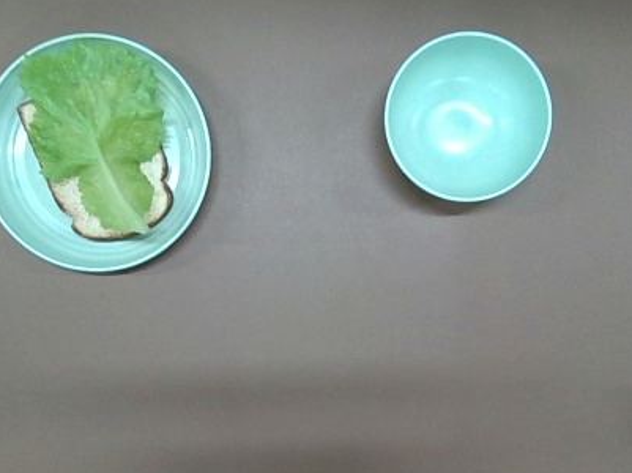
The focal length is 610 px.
To fit around the pale green bowl at column 470, row 117, the fingers should spread 14cm.
